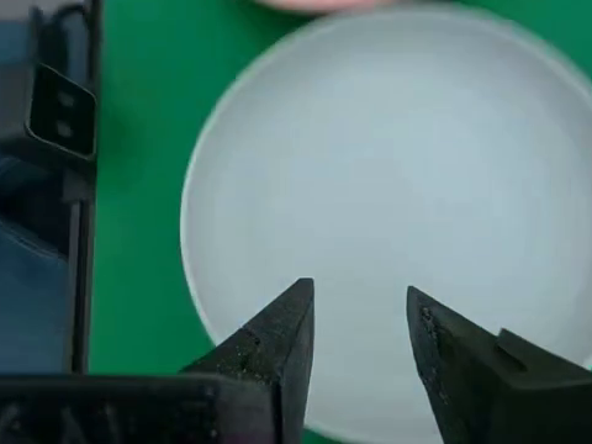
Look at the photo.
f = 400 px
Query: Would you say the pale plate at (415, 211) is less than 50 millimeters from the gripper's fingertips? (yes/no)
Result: no
